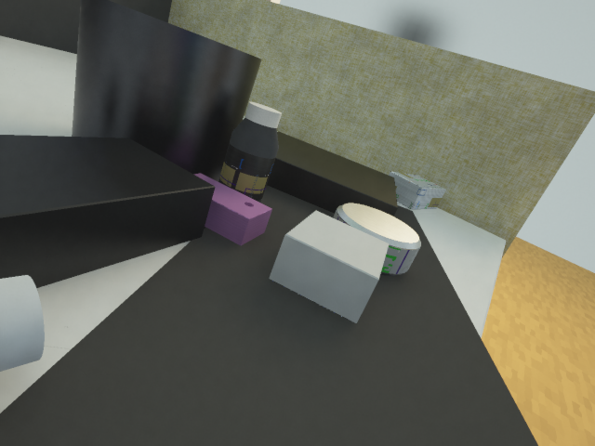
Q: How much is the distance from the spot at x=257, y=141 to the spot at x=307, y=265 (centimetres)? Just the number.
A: 13
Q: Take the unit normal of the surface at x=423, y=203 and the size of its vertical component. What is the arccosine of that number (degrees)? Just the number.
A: 90
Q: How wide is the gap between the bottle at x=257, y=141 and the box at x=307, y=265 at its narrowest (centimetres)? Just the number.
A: 6
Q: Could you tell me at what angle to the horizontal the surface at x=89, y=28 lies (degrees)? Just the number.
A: 88
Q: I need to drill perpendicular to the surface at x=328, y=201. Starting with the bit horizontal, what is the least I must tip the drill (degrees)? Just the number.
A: 0
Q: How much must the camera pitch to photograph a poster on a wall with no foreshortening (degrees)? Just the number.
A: 21
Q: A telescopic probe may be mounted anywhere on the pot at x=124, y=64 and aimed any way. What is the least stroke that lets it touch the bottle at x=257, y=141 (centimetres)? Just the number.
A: 1
